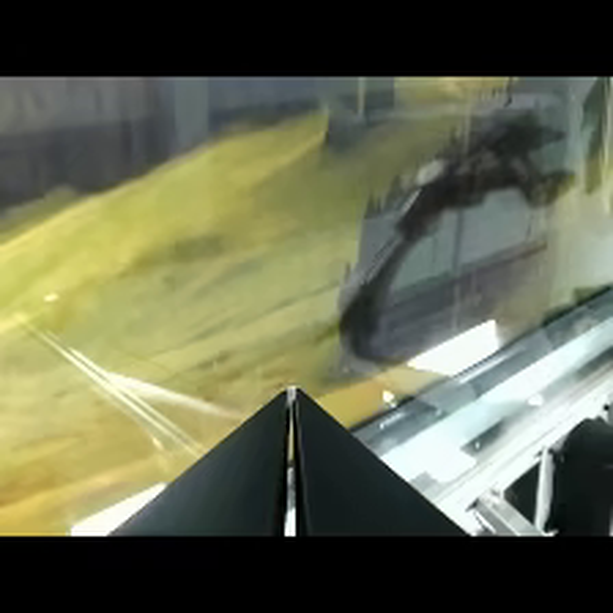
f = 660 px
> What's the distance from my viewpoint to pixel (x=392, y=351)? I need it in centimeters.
The camera is 52.0 cm from pixel (x=392, y=351).
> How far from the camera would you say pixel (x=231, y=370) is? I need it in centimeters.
Looks like 42.1 cm.
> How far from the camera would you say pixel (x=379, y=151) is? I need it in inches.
Roughly 17.4 in from the viewpoint.
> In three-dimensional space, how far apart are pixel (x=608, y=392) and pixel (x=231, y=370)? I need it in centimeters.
Roughly 55.1 cm.
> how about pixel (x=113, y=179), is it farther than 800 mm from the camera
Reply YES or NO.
NO
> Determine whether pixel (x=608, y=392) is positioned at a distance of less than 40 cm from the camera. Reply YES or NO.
NO
